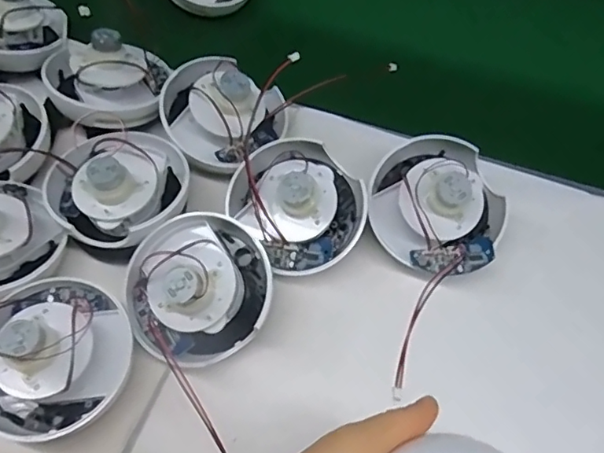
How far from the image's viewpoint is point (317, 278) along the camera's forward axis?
0.408 m

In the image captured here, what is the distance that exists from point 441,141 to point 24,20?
381mm

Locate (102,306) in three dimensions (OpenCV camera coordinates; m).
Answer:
(-0.142, 0.057, 0.383)

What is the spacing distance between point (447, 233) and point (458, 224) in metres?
0.010

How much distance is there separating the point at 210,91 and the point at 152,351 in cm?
21.2

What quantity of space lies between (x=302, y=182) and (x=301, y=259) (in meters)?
0.061

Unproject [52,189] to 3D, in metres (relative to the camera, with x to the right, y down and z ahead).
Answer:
(-0.198, -0.030, 0.426)

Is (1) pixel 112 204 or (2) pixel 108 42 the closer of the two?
(1) pixel 112 204

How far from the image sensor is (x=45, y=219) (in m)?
0.437

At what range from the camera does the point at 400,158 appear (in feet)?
1.428

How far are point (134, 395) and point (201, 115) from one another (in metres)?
0.223

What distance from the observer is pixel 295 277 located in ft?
1.332

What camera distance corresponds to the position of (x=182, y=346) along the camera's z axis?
0.382 meters

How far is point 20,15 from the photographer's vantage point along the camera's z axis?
476mm

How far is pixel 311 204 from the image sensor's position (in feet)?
1.286

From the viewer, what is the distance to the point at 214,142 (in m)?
0.452

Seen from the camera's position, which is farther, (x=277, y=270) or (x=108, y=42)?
(x=108, y=42)

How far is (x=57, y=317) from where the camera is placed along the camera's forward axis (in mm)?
360

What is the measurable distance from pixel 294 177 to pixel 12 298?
21.2 centimetres

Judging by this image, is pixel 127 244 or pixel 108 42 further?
pixel 108 42

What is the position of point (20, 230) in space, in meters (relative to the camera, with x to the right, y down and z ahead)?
(-0.204, 0.003, 0.390)
